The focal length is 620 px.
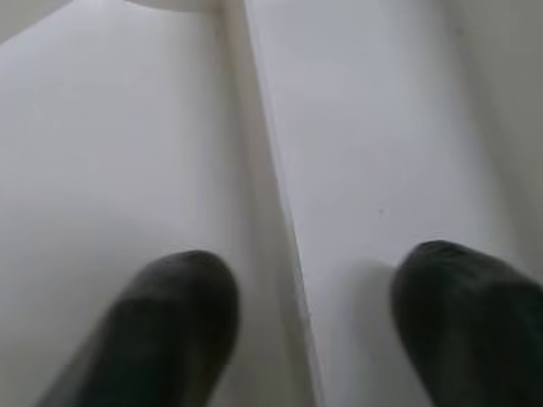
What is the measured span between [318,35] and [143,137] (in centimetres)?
5.0

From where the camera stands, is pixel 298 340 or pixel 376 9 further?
pixel 376 9

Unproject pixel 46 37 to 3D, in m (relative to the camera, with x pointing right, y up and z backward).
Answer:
(-0.056, 0.041, -0.152)

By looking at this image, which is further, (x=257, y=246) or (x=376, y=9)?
(x=376, y=9)

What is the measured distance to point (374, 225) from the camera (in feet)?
0.403

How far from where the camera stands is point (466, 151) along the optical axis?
0.443ft

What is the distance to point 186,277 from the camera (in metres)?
0.084

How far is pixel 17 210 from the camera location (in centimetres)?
12.7

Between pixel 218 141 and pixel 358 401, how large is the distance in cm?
6.5

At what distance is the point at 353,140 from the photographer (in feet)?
0.443

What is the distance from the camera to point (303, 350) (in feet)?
0.322

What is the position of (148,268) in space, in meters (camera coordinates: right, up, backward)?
(-0.018, -0.010, -0.089)

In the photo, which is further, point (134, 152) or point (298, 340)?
point (134, 152)

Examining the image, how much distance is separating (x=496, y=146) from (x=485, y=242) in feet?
0.083

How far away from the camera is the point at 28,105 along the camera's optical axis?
143 millimetres

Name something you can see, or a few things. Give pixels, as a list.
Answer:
- thin rib [277,287]

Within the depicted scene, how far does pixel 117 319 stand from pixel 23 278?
5.5 cm

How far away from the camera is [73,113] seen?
142mm
